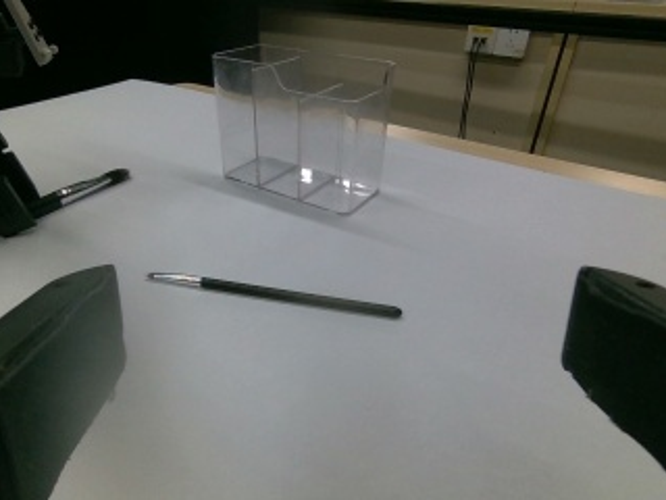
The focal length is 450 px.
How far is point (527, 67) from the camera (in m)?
1.321
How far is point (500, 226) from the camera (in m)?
0.325
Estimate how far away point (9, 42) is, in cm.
25.9
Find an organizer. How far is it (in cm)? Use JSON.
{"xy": [302, 98], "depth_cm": 30.7}
